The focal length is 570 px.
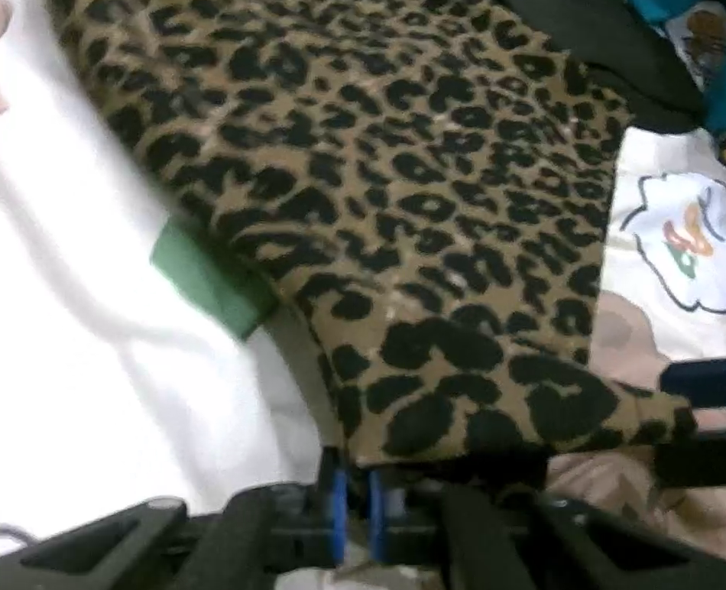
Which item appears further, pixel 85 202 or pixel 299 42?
pixel 299 42

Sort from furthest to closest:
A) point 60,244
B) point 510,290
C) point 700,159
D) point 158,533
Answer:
point 700,159, point 510,290, point 60,244, point 158,533

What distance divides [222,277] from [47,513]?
112 millimetres

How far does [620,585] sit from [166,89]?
240 mm

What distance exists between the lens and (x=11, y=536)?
14.1 cm

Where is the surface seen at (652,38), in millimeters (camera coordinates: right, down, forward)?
(298, -270, 479)

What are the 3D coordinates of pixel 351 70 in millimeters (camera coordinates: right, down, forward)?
(-7, -130, 305)

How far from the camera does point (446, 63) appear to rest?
13.22 inches

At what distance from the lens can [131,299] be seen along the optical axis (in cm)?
18.8

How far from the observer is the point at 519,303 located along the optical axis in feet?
0.785

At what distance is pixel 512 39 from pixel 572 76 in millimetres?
53

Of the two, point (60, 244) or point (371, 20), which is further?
point (371, 20)

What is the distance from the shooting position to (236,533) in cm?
7.9

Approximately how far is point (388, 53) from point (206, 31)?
0.367 ft

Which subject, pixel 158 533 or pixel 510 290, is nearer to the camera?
pixel 158 533

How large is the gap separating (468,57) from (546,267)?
0.569 ft

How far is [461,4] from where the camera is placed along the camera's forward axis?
0.365 m

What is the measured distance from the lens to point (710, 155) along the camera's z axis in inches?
18.25

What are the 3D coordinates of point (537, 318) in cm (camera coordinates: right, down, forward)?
(7.7, 1.0, 23.8)

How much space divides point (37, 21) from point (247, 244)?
21.4cm

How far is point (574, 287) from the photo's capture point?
0.844ft

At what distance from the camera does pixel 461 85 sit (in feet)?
1.099

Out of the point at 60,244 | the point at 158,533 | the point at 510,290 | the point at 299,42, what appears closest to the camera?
the point at 158,533
